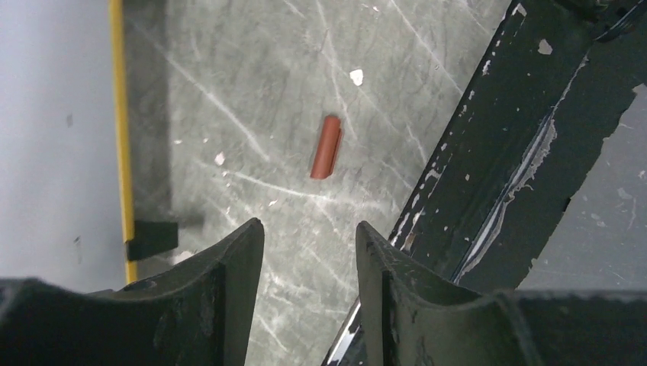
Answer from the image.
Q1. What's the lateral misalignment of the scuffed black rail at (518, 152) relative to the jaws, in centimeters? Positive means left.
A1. -14.8

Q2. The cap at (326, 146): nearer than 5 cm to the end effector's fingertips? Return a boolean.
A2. false

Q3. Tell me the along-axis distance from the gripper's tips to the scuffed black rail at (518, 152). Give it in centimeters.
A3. 9.0

